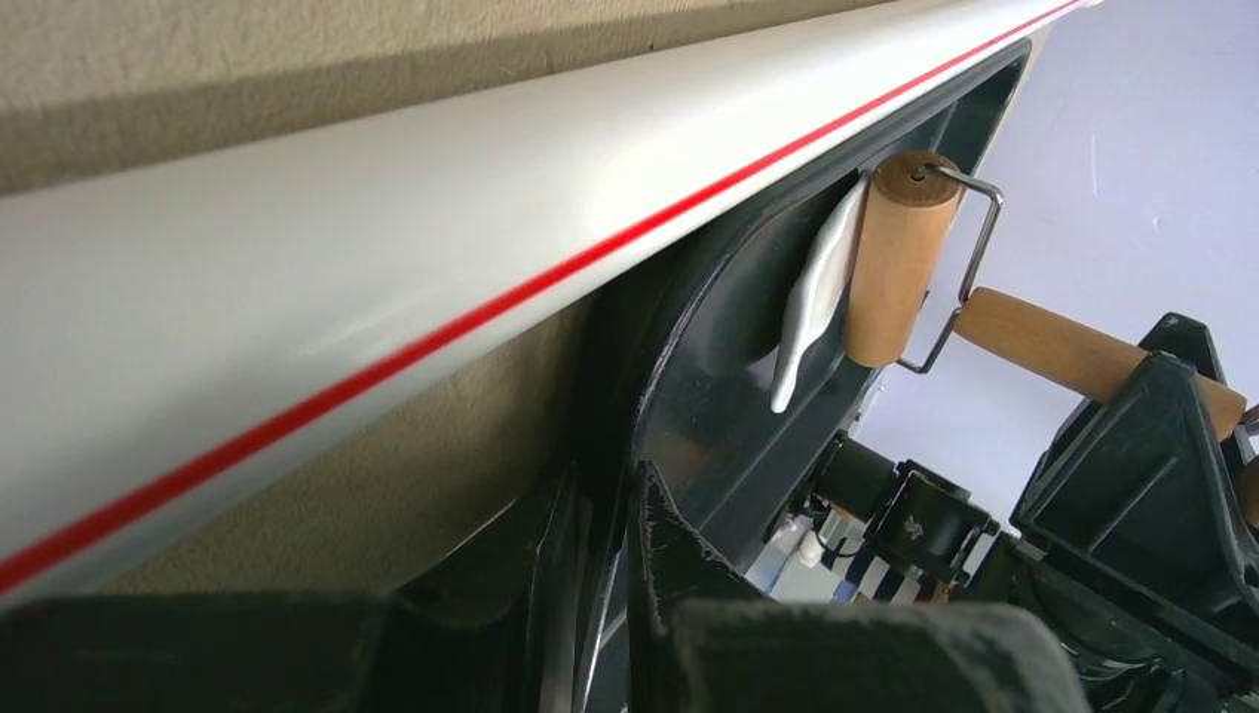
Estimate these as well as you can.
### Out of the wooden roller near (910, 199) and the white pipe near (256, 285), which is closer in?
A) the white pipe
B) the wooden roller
A) the white pipe

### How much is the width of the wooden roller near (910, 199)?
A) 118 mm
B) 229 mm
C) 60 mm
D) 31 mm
D) 31 mm

